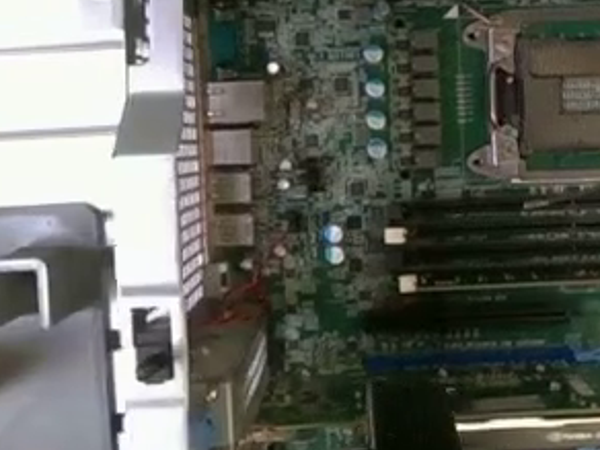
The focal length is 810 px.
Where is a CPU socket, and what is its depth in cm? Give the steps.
Position in the image: (590, 105)
Edges: (580, 9), (585, 181)
Size in the image = sqrt((585 - 580)^2 + (181 - 9)^2) = 172 px
Physical size ≈ 7.6 cm
Distance = focal length * physical size / size in the image = 810 * 7.6 / 172 = 35.8 cm
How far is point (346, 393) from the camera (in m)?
0.339
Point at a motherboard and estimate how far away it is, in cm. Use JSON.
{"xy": [555, 153], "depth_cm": 35.9}
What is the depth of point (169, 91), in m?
0.222
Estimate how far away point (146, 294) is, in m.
0.208
